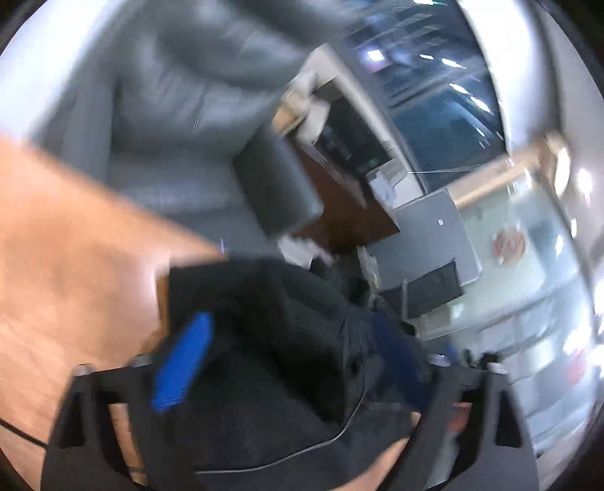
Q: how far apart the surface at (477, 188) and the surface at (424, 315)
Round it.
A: 1.3 metres
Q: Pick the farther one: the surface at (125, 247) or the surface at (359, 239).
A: the surface at (359, 239)
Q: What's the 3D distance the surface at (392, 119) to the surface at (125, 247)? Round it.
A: 1.9 metres
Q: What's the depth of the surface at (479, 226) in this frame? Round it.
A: 1.7 metres
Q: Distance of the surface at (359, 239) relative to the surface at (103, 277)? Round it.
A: 2.0 metres
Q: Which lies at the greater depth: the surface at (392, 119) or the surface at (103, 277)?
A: the surface at (392, 119)
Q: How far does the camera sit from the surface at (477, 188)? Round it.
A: 1.7 metres
